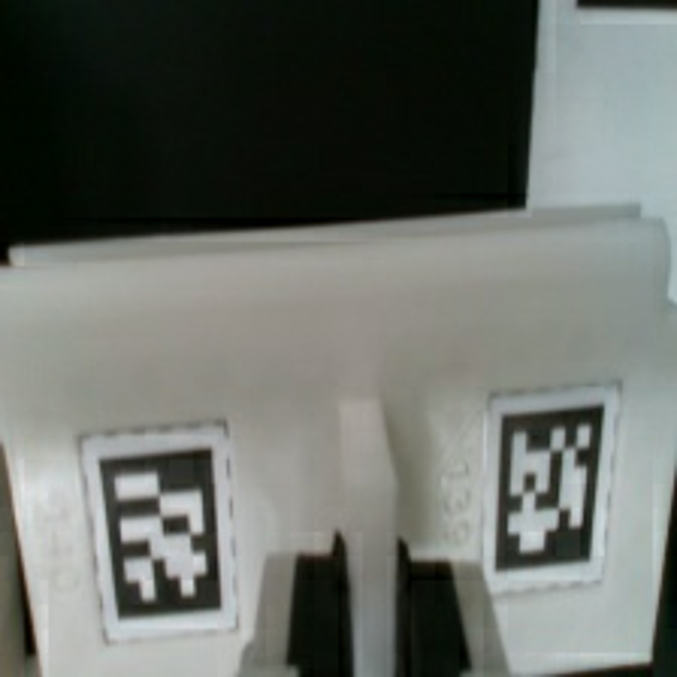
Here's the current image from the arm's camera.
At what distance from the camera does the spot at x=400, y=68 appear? Around 131mm.
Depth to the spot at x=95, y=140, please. The depth is 126mm.
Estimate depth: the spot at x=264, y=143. 130mm.
